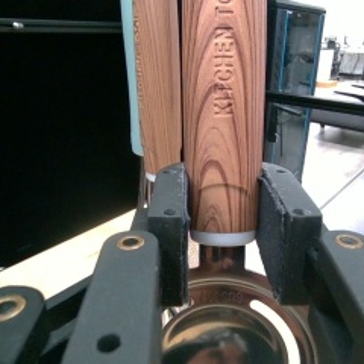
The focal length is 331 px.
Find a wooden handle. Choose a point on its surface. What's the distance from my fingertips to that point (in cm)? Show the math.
Where the fingertips would meet: pixel (228, 201), depth ≈ 11.2 cm
Wooden handle: pixel (224, 114), depth ≈ 8.9 cm
Forward = object depth - fingertip depth = 8.9 - 11.2 = -2.3 cm
Right of the fingertips ≈ -0.3 cm
Down from the fingertips ≈ -2.5 cm
Distance = √(forward² + right² + down²) = √((-2.3)² + (-0.3)² + (-2.5)²) = 3.4 cm
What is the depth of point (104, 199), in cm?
142.1
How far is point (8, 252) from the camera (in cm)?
117.5
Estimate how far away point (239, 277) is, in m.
0.095
